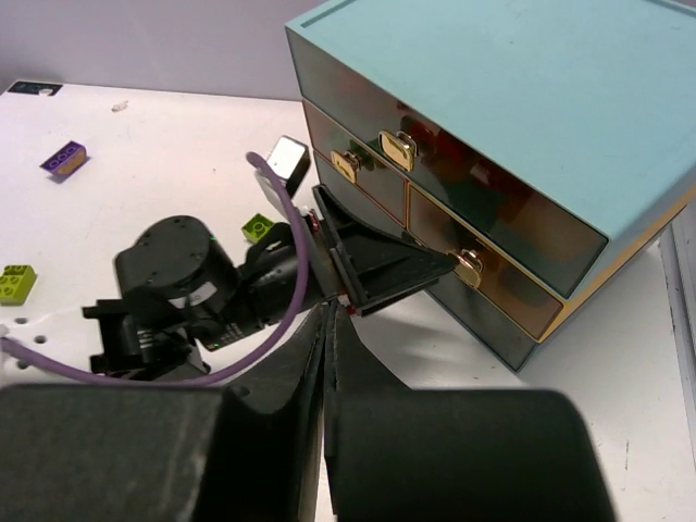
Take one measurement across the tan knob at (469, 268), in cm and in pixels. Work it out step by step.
Real size: about 3.2 cm
Endpoints: (462, 250), (476, 287)
Size in the image = sqrt((476 - 462)^2 + (287 - 250)^2) = 40 px
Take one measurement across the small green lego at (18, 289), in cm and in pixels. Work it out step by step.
Real size: about 5.1 cm
Endpoints: (18, 265), (18, 305)
Size in the image = 305 - 265 = 40 px
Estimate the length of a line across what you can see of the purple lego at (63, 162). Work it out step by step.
Real size: about 6.1 cm
Endpoints: (51, 173), (83, 147)
Size in the image = sqrt((83 - 51)^2 + (173 - 147)^2) = 41 px
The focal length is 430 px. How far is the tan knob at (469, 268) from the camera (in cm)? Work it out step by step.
Depth = focal length * real size / size in the image = 430 * 3.2 / 40 = 34.4 cm
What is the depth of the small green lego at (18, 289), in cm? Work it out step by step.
Depth = focal length * real size / size in the image = 430 * 5.1 / 40 = 54.8 cm
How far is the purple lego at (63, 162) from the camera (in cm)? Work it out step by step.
Depth = focal length * real size / size in the image = 430 * 6.1 / 41 = 64.0 cm
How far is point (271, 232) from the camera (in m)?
0.326
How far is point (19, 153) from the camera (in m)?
0.700
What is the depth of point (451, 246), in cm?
37.8
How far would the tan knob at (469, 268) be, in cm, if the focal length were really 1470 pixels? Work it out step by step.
Depth = focal length * real size / size in the image = 1470 * 3.2 / 40 = 117.6 cm
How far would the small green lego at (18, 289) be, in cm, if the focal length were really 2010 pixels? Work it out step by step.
Depth = focal length * real size / size in the image = 2010 * 5.1 / 40 = 256.3 cm
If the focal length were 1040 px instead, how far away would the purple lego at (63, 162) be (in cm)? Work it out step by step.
Depth = focal length * real size / size in the image = 1040 * 6.1 / 41 = 154.7 cm
